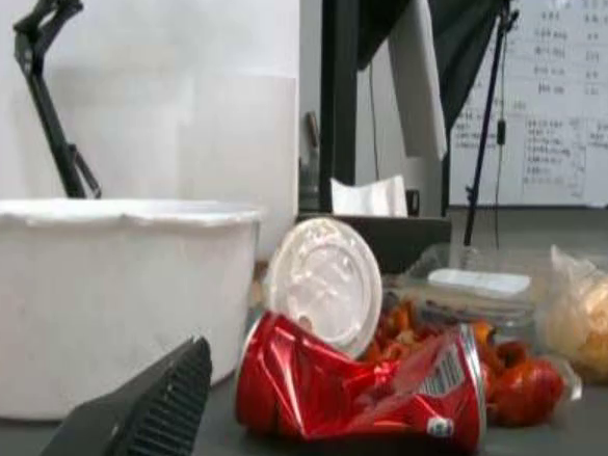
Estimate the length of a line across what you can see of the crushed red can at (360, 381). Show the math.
True size ≈ 12.8 cm
Edges: (238, 373), (484, 390)
Size in the image = √((484 - 238)² + (390 - 373)²) = 247 px
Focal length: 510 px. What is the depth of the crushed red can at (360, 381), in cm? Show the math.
Distance from the camera = focal length · true size / size in the image = 510 · 12.8 / 247 = 26.4 cm
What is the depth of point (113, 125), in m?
0.743
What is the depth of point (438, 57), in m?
1.344
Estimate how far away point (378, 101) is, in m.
2.625
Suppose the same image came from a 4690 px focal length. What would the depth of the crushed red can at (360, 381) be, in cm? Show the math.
Distance from the camera = focal length · true size / size in the image = 4690 · 12.8 / 247 = 243.0 cm
